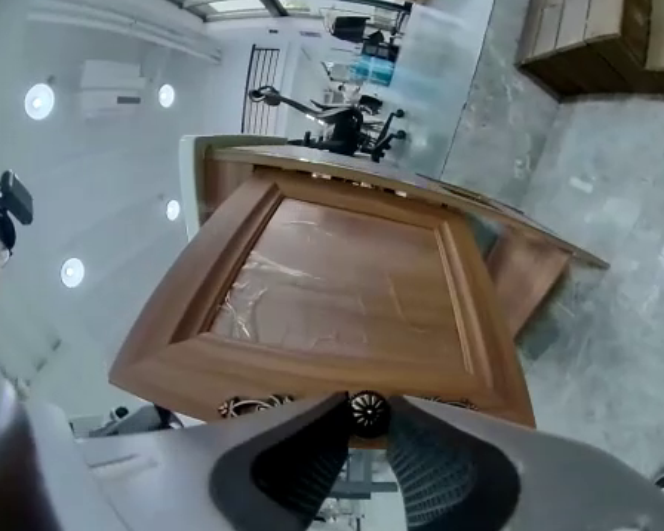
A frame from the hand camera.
Would you say the spot at column 497, row 116 or the spot at column 534, row 257 is farther from the camera?
=> Comparing the spot at column 534, row 257 and the spot at column 497, row 116, the more distant object is the spot at column 497, row 116.
The spot at column 211, row 120 farther than the spot at column 562, row 313 by (cm)?
=> Depth-wise, the spot at column 211, row 120 exceeds the spot at column 562, row 313 by 513.3cm.
What distance separates the spot at column 199, row 123 from the camera (cm)?
=> The range from the camera to the spot at column 199, row 123 is 545.7cm.
Verify: the spot at column 562, row 261 has smaller depth from the camera than the spot at column 346, row 152. Return a boolean.
=> true
